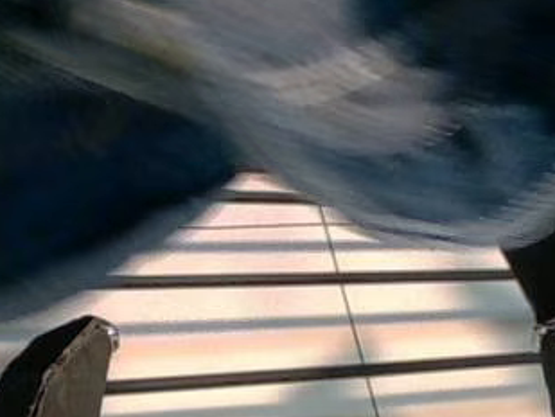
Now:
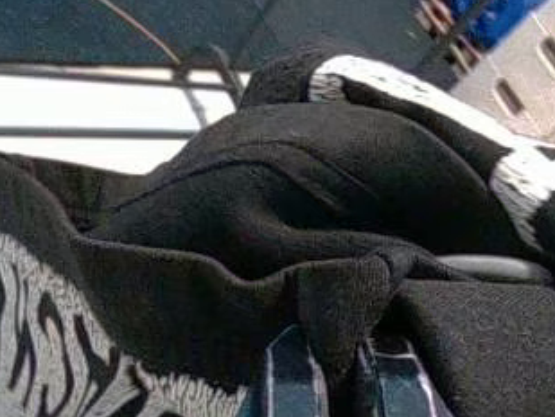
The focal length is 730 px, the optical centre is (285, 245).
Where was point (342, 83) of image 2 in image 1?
moved
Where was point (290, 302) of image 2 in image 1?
on the gripper
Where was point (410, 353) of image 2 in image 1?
on the gripper
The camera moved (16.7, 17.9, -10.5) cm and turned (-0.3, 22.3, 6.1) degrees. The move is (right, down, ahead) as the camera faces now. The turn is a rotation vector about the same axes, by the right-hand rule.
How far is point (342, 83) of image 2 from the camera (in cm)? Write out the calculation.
In image 1: it moved, so can't triangulate
Depth by eye ≈ 13.4 cm
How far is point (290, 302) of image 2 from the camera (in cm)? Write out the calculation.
In image 1: it moves with the camera, so can't triangulate
Depth by eye ≈ 10.0 cm
